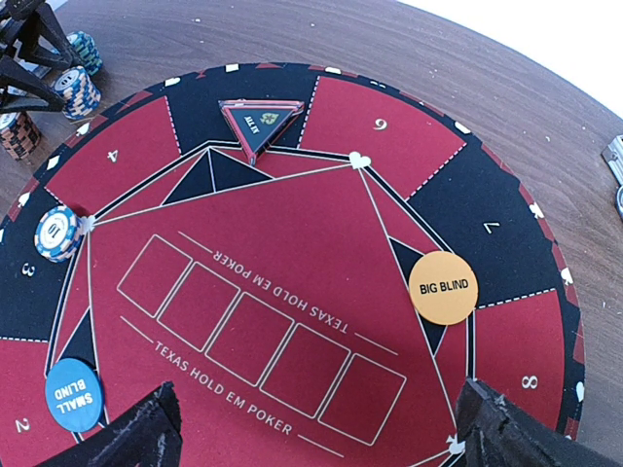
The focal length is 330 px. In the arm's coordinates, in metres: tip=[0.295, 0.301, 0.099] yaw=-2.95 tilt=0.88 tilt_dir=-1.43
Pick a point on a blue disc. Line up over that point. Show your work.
Blue disc: at (74, 394)
Going straight down, the gripper lands at: (314, 397)
Gap right in the image: about -0.152 m
Gap up in the image: about -0.014 m
Image right, in the arm's axes = (cos(yaw), sin(yaw)) = (cos(-2.95), sin(-2.95)) = (-0.982, -0.190)
Image up, in the arm's axes = (-sin(yaw), cos(yaw)) = (0.190, -0.982)
Move = gap right * image right + gap up * image up = -0.152 * (-0.982, -0.190) + (-0.014) * (0.190, -0.982) = (0.147, 0.043) m
Goal = tip + move = (0.295, 0.301) + (0.147, 0.043) = (0.442, 0.344) m
Distance to move = sqrt(0.147^2 + 0.043^2) = 0.153 m
Lined up already (within 0.02 m)? 0.153 >= 0.02, so no
